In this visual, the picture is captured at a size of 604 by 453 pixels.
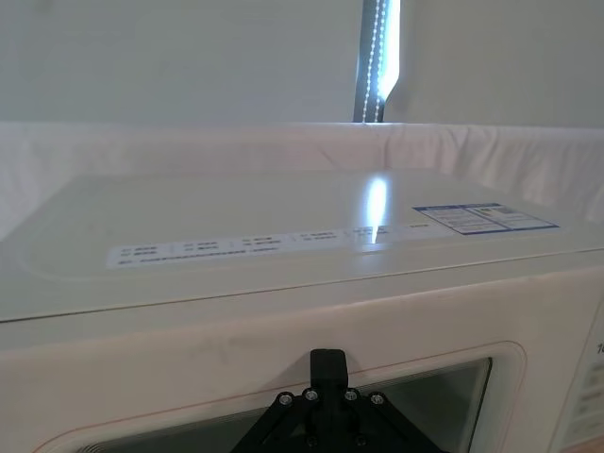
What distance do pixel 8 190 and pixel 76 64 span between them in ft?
1.012

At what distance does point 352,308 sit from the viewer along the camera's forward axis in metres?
0.175

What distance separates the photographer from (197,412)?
16.9 centimetres

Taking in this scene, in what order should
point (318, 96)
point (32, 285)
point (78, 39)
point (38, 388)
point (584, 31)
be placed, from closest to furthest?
point (38, 388), point (32, 285), point (78, 39), point (318, 96), point (584, 31)

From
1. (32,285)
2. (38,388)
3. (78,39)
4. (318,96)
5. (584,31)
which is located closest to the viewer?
(38,388)

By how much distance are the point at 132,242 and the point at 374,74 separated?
658 mm

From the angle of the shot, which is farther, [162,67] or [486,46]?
[486,46]

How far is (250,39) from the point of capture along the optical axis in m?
0.665

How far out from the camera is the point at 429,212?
12.26 inches

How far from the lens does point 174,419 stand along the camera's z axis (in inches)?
6.59

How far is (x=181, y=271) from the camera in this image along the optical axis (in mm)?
192

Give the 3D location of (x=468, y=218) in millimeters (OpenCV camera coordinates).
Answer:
(131, -7, 299)

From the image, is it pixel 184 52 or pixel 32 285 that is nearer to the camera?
pixel 32 285

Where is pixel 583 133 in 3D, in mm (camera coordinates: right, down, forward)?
(493, -165, 656)

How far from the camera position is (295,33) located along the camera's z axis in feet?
2.241

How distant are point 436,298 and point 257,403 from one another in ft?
0.328

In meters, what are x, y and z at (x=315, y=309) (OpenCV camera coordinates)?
(0.005, 0.038, 0.172)

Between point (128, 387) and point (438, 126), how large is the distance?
540 mm

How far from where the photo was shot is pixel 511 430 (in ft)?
0.806

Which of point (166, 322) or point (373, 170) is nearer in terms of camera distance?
point (166, 322)

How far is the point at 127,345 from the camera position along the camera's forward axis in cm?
15.5

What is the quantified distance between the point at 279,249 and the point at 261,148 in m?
0.276

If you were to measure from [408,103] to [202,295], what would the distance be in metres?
0.730
